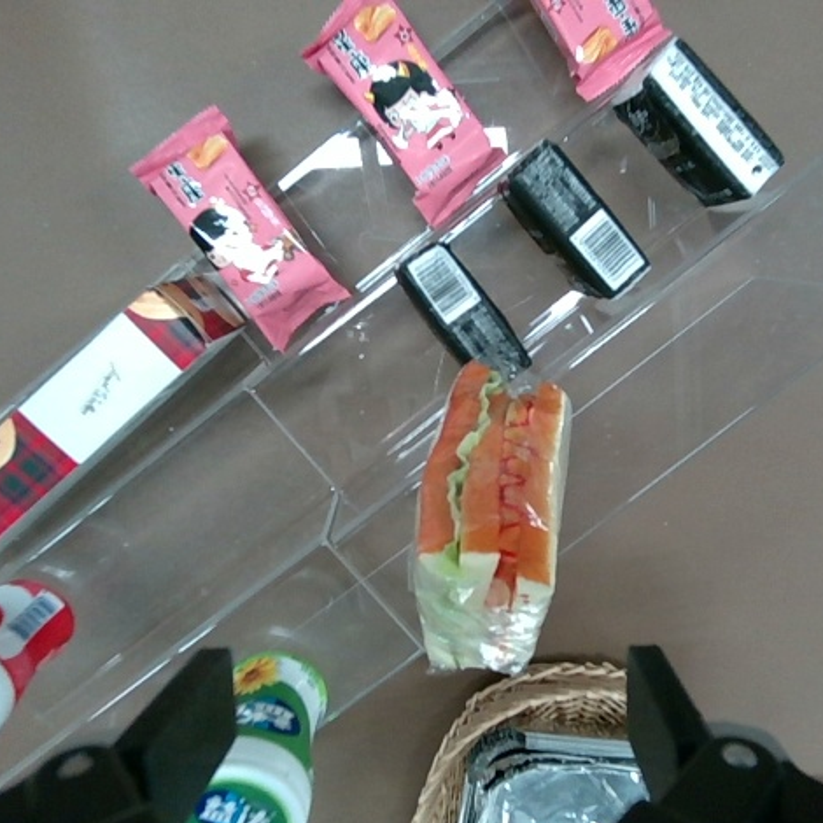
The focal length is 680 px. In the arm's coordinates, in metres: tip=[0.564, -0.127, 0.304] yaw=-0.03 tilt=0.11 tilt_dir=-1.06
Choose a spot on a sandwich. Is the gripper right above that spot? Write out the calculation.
Sandwich: at (494, 515)
Going straight down, the gripper lands at: (438, 544)
Offset right in the picture ≈ 0.019 m
Offset up in the picture ≈ 0.006 m
Picture right, in the arm's axes = (cos(yaw), sin(yaw)) = (cos(-0.03), sin(-0.03)) = (1.000, -0.030)
Picture up, in the arm's axes = (-sin(yaw), cos(yaw)) = (0.030, 1.000)
Move = offset right × picture right + offset up × picture up = 0.019 × (1.000, -0.030) + 0.006 × (0.030, 1.000) = (0.019, 0.005) m
Target = tip + move = (0.564, -0.127) + (0.019, 0.005) = (0.583, -0.122) m
Distance to move = √(0.019² + 0.005²) = 0.01965 m
Lined up (within 0.02 m)? 0.01965 < 0.02, so yes
